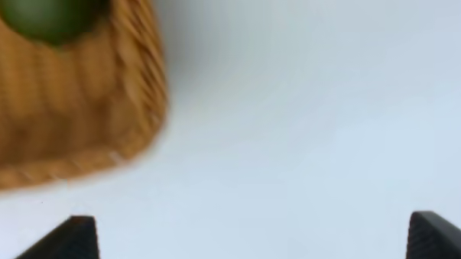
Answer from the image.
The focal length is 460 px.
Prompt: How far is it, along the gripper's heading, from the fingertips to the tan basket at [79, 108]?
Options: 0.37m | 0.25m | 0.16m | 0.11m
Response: 0.16m

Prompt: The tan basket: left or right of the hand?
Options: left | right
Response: left

